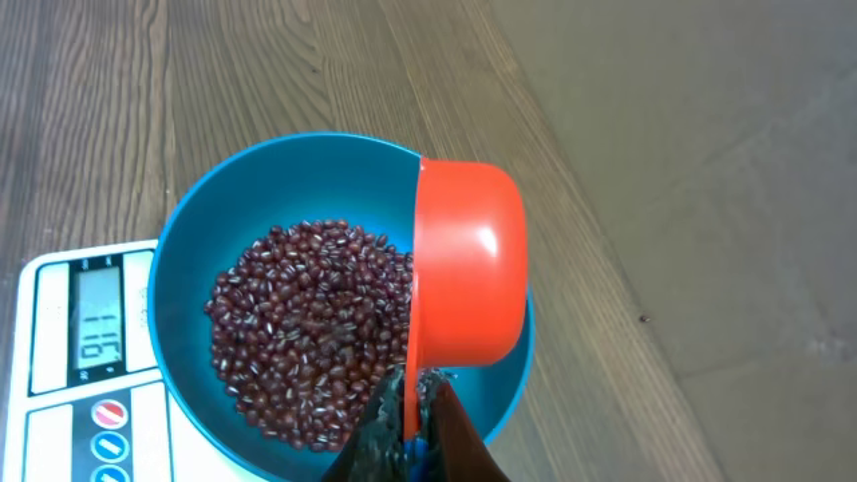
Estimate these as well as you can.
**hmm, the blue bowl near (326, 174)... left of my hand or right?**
Should be left.

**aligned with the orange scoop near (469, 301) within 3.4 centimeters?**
yep

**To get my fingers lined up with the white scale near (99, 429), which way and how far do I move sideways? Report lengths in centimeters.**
Best guess: 14.9 centimeters to the left.

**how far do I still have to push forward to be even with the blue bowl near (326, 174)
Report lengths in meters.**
I'd say 0.163 meters.

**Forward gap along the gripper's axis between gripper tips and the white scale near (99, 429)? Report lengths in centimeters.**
Around 7.0 centimeters to go.

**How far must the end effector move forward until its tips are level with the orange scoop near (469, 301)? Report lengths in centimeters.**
About 1.7 centimeters along the axis.

